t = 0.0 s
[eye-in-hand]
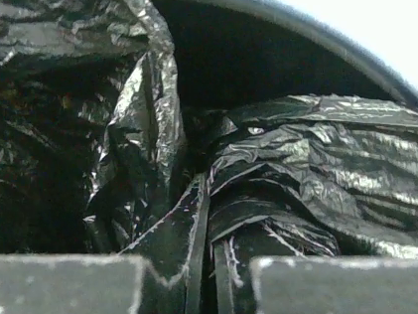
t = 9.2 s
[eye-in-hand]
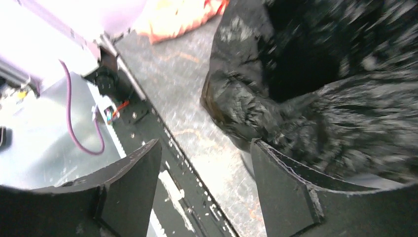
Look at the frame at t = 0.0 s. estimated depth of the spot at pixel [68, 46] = 11.0 centimetres
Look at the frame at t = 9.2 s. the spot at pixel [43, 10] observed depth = 35.6 centimetres
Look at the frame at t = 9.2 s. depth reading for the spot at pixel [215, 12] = 60.7 centimetres
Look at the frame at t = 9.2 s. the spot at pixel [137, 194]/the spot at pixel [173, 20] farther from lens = the spot at pixel [173, 20]
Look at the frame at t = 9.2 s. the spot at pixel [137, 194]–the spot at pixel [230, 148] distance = 36.1 centimetres
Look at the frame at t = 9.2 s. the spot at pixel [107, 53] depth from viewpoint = 48.9 centimetres
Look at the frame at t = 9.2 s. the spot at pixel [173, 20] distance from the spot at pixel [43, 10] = 32.5 centimetres
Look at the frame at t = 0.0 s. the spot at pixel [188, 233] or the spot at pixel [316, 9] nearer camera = the spot at pixel [188, 233]
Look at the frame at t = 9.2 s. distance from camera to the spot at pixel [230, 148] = 45.1 centimetres
